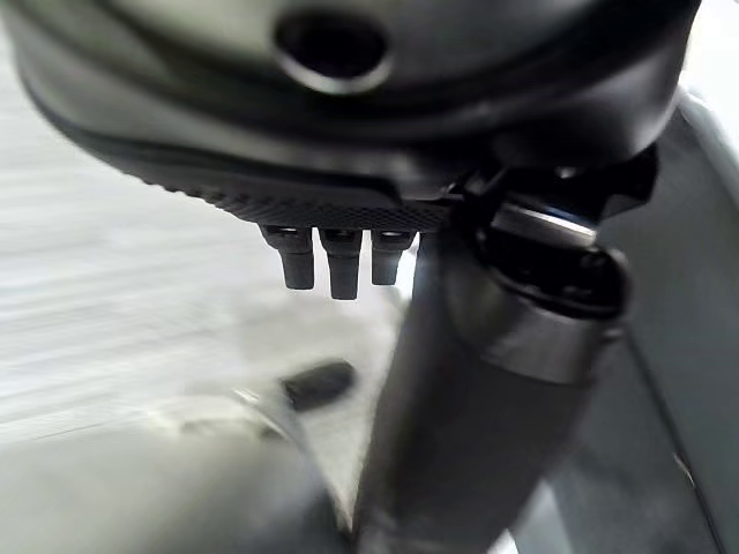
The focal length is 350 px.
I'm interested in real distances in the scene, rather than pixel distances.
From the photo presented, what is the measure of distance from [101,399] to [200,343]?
5.77 inches

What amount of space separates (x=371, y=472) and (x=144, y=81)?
98mm

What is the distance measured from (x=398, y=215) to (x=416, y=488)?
0.231 ft

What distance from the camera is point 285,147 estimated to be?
0.051m

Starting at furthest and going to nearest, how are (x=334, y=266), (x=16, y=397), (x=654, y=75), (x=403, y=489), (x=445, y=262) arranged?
1. (x=16, y=397)
2. (x=334, y=266)
3. (x=403, y=489)
4. (x=445, y=262)
5. (x=654, y=75)

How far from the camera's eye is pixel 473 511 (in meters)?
0.092

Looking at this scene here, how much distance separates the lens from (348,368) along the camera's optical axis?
56.0cm

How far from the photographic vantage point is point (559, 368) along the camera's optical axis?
6.1 cm

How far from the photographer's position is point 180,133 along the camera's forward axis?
0.161 ft

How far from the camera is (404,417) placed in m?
0.082

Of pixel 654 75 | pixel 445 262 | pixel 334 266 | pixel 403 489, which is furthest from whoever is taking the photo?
pixel 334 266

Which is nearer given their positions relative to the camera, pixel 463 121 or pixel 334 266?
pixel 463 121

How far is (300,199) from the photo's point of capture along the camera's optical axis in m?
0.066

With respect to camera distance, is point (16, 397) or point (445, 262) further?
point (16, 397)

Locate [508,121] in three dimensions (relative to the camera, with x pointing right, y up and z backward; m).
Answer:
(0.017, 0.023, -0.048)

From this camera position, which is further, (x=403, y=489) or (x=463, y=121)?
(x=403, y=489)

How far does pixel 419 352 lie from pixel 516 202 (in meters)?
0.035

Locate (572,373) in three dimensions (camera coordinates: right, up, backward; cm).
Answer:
(3.3, -1.4, -6.1)

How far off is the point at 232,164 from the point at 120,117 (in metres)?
0.015

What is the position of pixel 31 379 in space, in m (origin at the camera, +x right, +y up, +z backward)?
(-0.502, -0.126, -0.489)

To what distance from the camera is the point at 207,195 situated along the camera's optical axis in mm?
66

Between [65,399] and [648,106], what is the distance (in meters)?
0.682

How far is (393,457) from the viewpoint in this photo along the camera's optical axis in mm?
89
